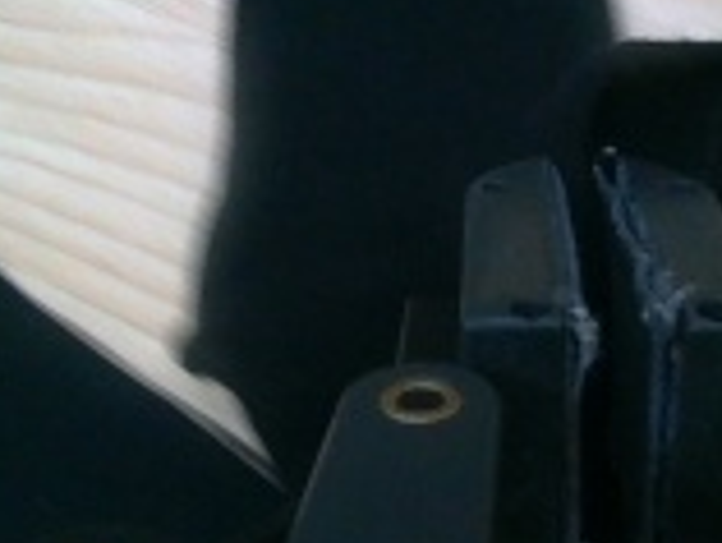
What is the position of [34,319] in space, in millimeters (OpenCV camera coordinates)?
(-57, 8, 186)

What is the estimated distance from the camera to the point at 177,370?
17.5cm

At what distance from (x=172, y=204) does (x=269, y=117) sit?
0.024 m

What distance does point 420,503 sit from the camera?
0.063 meters

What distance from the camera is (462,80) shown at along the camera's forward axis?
7.13 inches

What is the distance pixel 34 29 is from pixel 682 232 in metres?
0.164

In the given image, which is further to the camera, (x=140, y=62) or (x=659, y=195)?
(x=140, y=62)

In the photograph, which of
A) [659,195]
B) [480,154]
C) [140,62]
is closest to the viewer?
[659,195]

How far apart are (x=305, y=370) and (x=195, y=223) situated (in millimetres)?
36

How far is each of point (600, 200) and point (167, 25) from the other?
5.01 inches

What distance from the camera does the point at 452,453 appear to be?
0.221 ft

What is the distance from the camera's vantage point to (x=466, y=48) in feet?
0.601

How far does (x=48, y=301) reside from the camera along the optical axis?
0.187 m

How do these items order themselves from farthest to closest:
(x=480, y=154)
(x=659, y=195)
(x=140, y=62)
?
(x=140, y=62), (x=480, y=154), (x=659, y=195)

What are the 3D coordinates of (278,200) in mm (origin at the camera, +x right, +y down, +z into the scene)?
(-14, -13, 182)

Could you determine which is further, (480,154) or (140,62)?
(140,62)

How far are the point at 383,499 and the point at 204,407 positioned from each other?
0.112 m

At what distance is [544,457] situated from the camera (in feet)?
0.258

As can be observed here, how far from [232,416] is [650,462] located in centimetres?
10.1

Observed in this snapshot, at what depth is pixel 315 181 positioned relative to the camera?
18.1cm

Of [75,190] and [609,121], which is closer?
[609,121]

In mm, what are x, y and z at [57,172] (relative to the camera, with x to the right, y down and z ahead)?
(-57, -19, 197)

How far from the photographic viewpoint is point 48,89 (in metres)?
0.205
